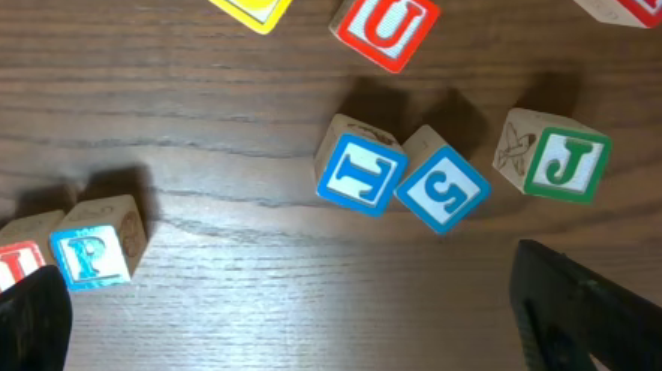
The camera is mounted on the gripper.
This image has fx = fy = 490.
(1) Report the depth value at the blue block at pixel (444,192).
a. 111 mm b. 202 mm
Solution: b.
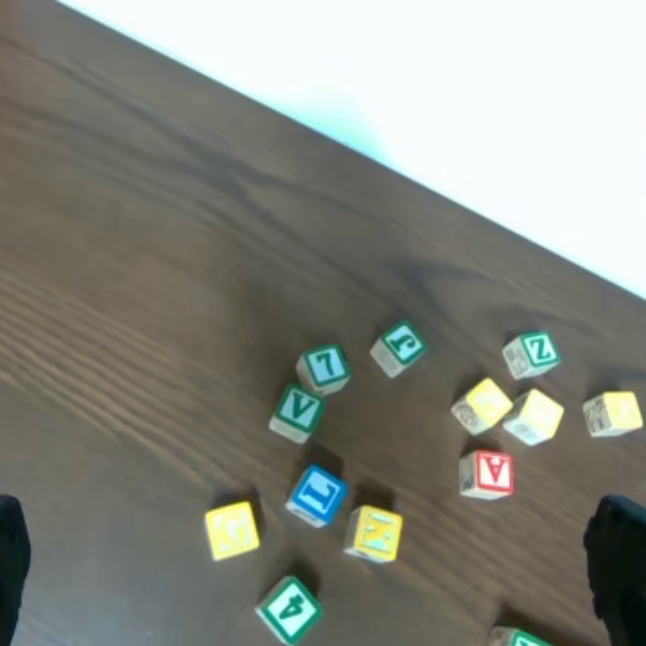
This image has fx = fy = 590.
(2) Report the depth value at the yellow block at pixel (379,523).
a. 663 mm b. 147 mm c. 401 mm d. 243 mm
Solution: c.
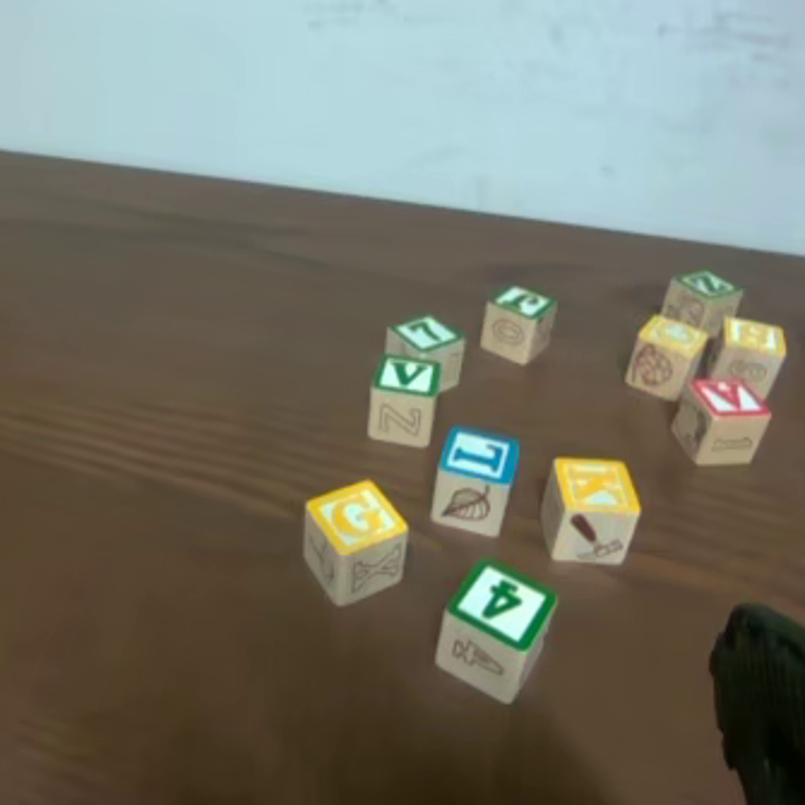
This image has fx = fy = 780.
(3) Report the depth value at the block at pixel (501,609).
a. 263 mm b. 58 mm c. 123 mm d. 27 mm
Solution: a.
